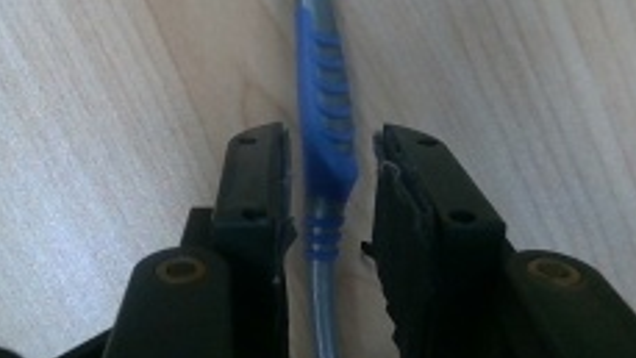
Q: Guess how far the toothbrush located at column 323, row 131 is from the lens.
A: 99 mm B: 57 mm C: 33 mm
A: A
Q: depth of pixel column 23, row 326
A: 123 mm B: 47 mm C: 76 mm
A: A
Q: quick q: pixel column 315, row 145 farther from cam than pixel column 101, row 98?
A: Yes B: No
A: B
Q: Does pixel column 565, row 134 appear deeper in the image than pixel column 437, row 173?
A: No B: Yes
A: B
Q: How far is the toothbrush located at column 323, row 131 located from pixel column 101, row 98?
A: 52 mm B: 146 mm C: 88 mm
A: A
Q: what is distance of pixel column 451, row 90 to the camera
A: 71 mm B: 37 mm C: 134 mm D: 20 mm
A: C
